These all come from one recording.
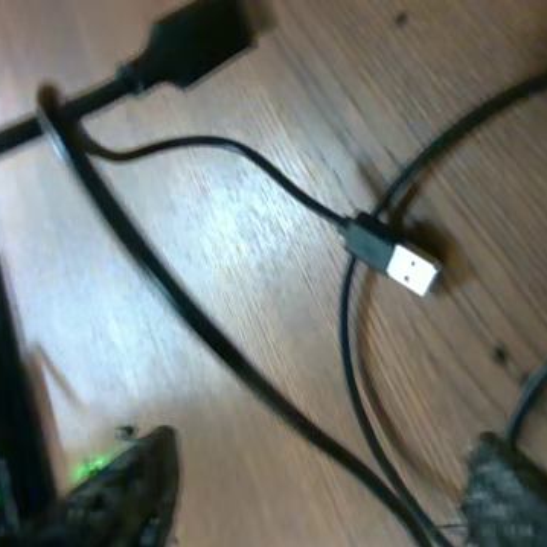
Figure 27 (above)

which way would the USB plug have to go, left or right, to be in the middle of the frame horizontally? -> left
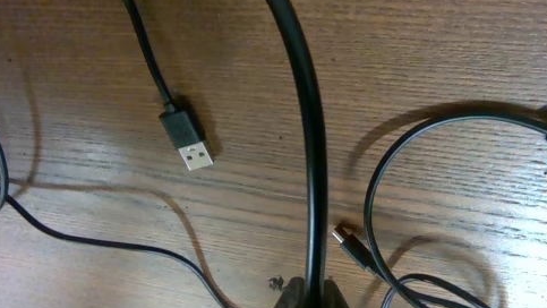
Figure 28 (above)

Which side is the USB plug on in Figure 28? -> left
